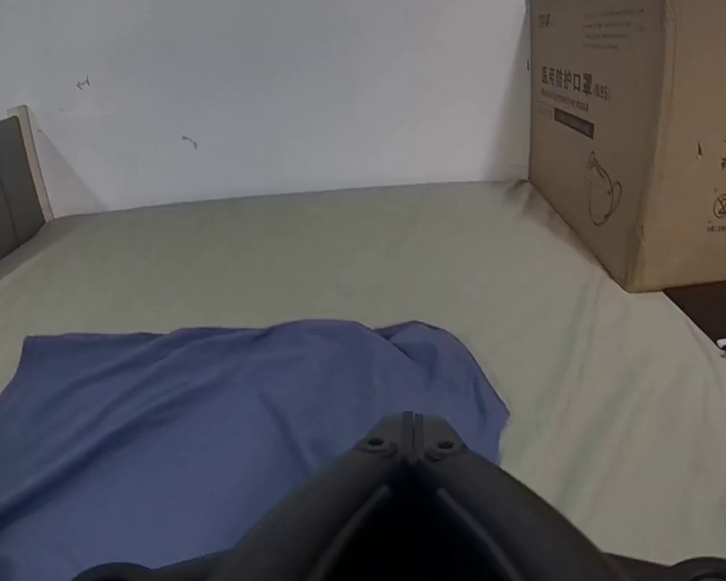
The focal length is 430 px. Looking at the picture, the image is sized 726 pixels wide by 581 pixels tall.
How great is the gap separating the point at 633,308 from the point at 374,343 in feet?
1.230

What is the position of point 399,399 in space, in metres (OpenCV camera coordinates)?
(0.036, 0.112, 0.437)

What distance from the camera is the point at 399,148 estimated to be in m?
1.083

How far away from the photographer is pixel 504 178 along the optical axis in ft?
3.641

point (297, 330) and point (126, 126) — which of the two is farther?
point (126, 126)

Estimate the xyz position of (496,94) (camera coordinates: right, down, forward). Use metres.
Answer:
(0.338, -0.500, 0.992)

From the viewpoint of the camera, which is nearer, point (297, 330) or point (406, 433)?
point (406, 433)

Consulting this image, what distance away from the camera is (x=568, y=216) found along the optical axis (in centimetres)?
81.9

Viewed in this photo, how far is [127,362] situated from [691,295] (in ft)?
2.698

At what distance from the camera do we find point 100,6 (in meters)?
0.896

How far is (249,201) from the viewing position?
3.622 ft

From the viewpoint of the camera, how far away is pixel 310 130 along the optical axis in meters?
1.070

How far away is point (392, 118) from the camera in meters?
1.044

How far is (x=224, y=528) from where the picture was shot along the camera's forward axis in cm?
33.5

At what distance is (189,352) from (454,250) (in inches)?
18.36

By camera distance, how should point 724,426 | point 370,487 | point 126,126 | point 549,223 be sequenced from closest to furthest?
1. point 370,487
2. point 724,426
3. point 549,223
4. point 126,126

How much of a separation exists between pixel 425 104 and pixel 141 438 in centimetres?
95.7

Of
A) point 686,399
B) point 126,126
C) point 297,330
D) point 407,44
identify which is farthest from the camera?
point 126,126

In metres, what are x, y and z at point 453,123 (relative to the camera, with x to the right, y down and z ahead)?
(0.231, -0.428, 1.040)

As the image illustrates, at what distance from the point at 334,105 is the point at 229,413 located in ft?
2.749

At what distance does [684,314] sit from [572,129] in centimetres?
43.0

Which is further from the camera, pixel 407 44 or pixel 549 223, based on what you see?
pixel 407 44

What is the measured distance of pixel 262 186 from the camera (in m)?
1.154
